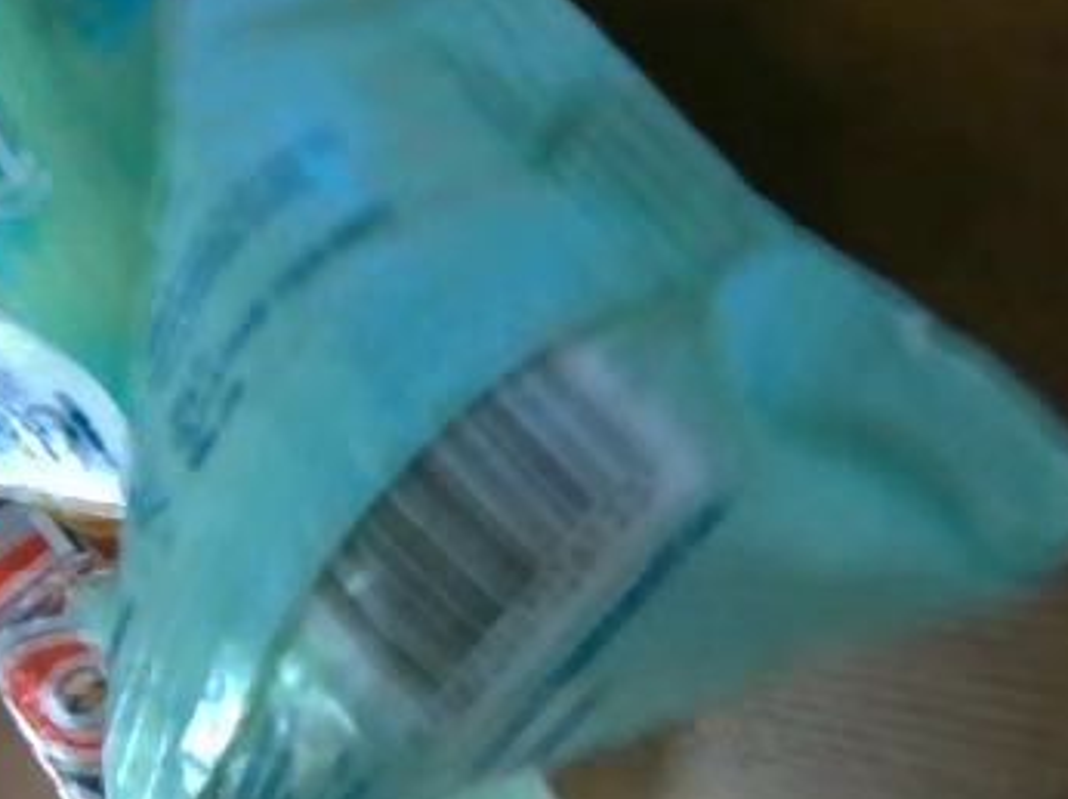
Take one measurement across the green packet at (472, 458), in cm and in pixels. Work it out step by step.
True size ≈ 6.6 cm
Edge pixels: (161, 43), (668, 720)
Size in pixels = √((668 − 161)² + (720 − 43)²) = 846 px
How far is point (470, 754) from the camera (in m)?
0.07
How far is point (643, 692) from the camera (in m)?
0.07
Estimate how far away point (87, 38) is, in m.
0.09
